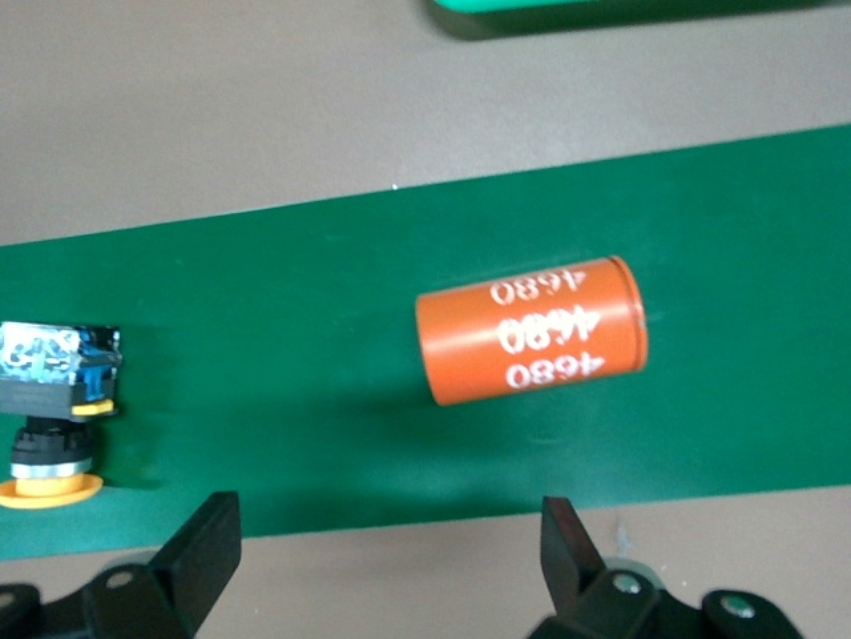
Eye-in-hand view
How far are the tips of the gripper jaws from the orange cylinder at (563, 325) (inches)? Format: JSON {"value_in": 3.3}
